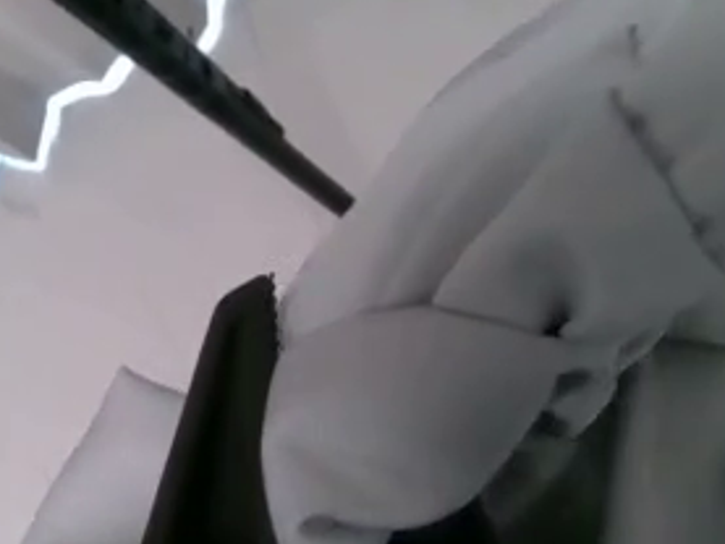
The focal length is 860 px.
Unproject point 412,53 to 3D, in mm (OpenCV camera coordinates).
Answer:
(66, -315, 1283)

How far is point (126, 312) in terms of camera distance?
4.440ft

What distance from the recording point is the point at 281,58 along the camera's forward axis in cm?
138.7

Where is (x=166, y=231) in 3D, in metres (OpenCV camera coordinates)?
(-0.323, -0.067, 1.373)

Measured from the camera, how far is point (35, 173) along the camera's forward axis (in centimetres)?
154.7

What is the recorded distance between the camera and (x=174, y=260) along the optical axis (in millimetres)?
1346

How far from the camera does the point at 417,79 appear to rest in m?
1.260

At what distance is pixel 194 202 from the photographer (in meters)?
1.363

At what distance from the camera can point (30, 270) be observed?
148.1 centimetres

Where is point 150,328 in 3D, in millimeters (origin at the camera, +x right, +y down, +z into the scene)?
(-339, 90, 1326)

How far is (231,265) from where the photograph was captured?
4.241 ft

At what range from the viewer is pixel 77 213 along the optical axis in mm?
1471
